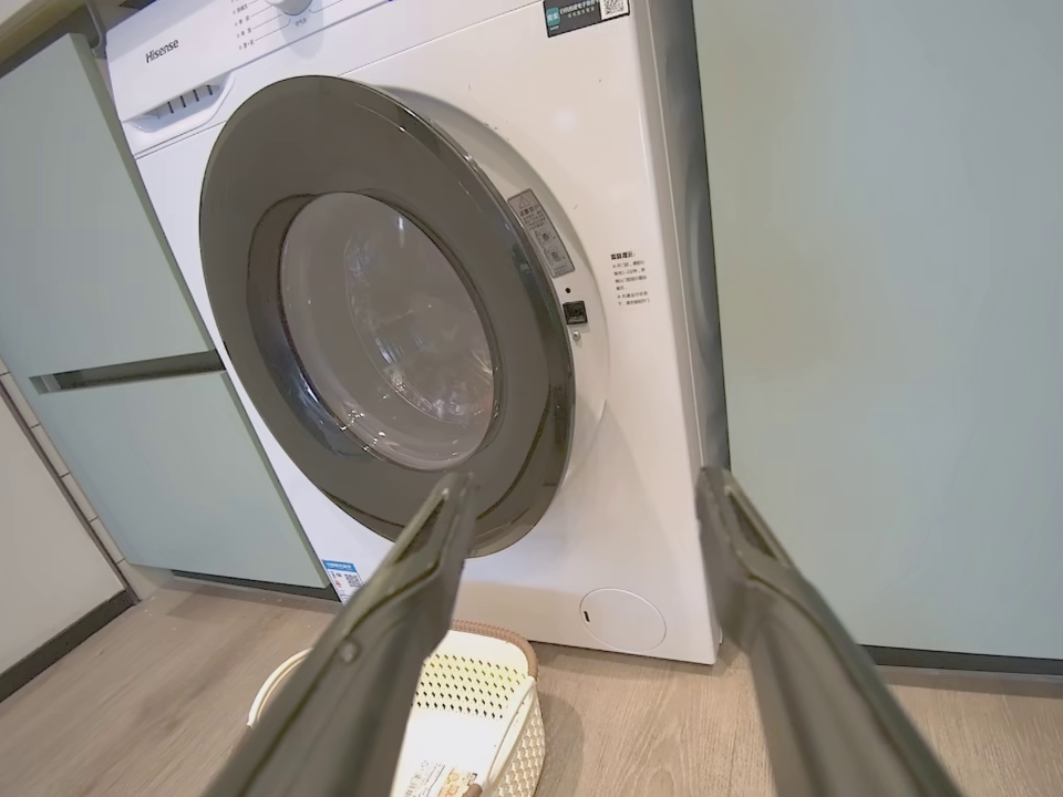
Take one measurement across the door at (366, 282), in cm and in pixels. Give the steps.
True size ≈ 50.3 cm
Endpoints: (248, 98), (527, 533)
Size in the image = √((527 - 248)² + (533 - 98)²) = 517 px
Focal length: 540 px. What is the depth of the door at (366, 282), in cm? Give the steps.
Distance from the camera = focal length · true size / size in the image = 540 · 50.3 / 517 = 52.5 cm
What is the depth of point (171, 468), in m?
0.894
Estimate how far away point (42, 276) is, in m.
0.771
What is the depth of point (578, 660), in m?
0.747
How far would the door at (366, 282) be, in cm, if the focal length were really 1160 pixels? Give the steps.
Distance from the camera = focal length · true size / size in the image = 1160 · 50.3 / 517 = 112.9 cm
